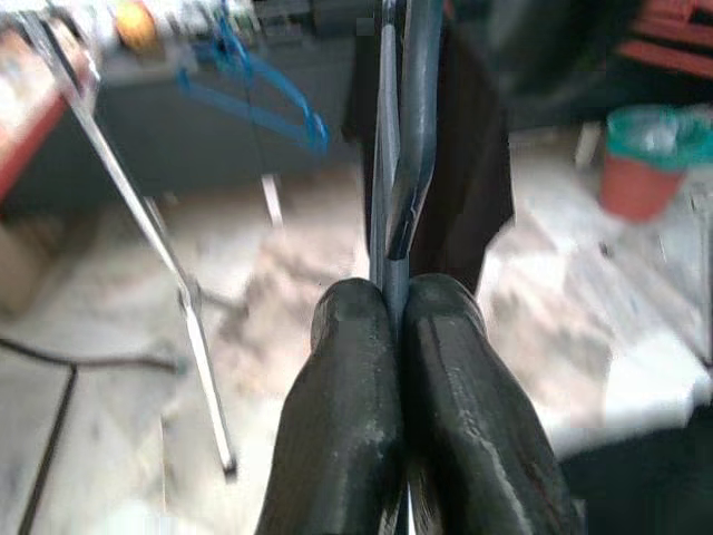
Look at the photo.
The camera sees the point at (x=179, y=353) at a depth of 112.0 centimetres.
The camera sees the point at (x=613, y=128) at a depth of 127.8 centimetres.
The camera sees the point at (x=618, y=317) at a depth of 109.5 centimetres.
